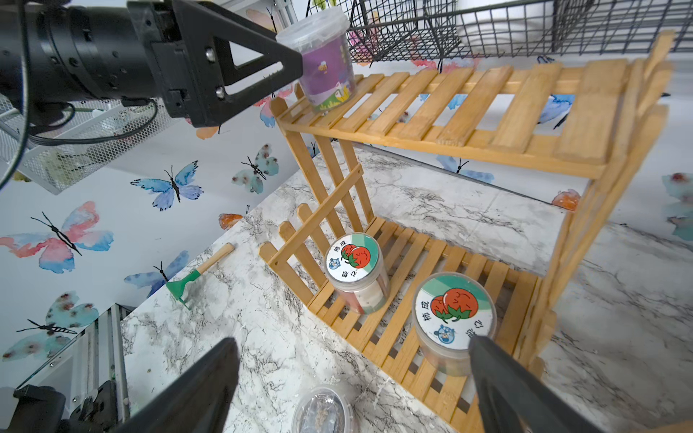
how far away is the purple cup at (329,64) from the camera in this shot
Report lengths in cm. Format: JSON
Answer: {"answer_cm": 22.1}
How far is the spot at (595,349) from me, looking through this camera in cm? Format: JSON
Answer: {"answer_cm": 28.4}
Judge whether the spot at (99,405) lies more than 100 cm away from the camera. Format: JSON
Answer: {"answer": false}
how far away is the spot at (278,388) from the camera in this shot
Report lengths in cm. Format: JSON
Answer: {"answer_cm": 36.1}
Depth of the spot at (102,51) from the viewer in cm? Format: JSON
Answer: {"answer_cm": 15.6}
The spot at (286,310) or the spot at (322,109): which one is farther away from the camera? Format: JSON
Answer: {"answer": "spot at (286,310)"}
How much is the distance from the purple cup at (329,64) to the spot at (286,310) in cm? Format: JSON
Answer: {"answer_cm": 37.5}
